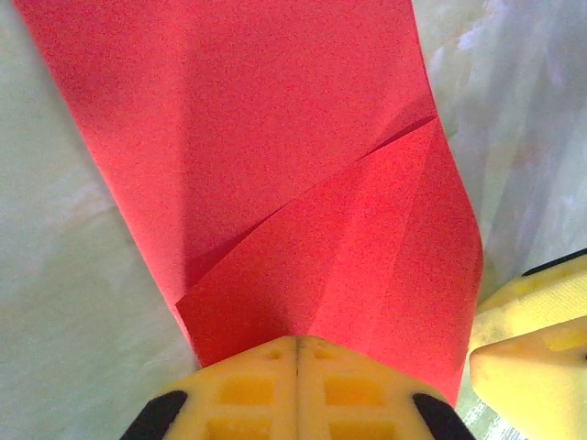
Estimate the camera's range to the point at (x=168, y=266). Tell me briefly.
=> About 7.5 cm.
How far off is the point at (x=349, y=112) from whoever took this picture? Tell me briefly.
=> Close to 9.8 cm.
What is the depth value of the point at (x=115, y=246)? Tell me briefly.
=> I'd say 6.8 cm.
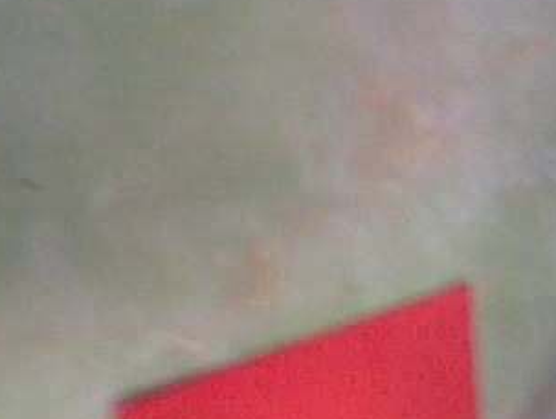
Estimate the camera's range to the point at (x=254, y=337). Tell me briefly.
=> About 15.2 cm.
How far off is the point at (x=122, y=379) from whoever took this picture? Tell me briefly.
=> Close to 13.7 cm.
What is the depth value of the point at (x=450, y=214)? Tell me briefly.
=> I'd say 18.3 cm.
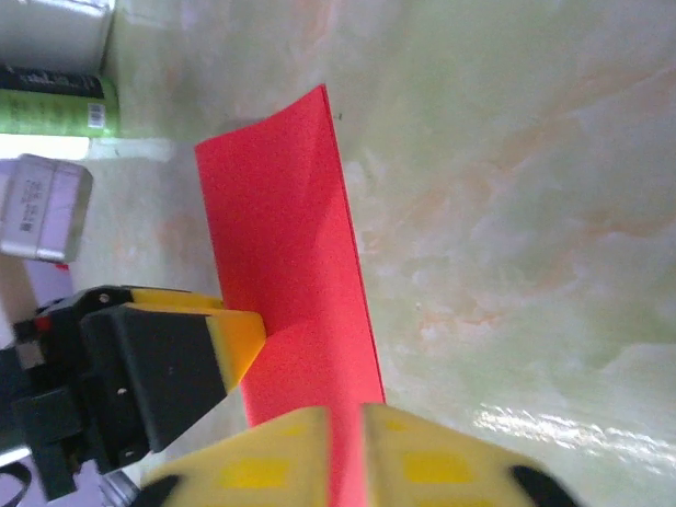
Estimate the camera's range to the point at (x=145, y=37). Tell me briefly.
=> About 29.6 cm.
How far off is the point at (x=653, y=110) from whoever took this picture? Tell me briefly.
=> Close to 9.6 cm.
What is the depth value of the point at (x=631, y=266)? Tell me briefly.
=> I'd say 10.4 cm.
